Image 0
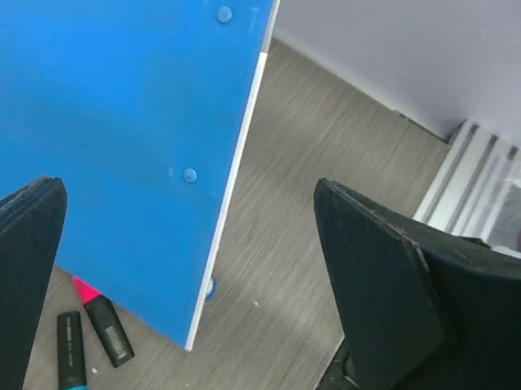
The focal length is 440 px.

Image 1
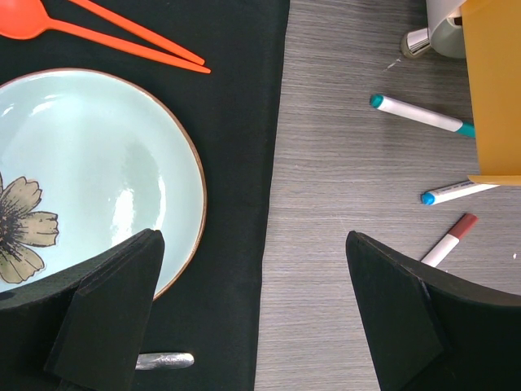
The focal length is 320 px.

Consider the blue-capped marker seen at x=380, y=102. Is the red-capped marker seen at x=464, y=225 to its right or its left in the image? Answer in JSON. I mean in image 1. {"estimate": "right"}
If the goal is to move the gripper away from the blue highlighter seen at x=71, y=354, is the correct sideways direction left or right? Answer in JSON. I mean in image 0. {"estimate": "right"}
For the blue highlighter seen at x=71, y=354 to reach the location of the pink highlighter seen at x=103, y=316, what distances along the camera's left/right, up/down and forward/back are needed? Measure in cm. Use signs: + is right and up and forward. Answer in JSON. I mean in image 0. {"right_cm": 3, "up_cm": 3, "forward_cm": 2}
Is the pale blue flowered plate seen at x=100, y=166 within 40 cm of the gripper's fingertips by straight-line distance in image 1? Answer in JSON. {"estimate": true}
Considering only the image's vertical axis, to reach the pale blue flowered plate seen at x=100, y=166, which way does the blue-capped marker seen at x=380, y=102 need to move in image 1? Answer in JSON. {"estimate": "down"}
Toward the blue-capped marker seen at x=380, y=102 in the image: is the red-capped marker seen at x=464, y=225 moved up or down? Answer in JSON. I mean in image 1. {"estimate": "up"}
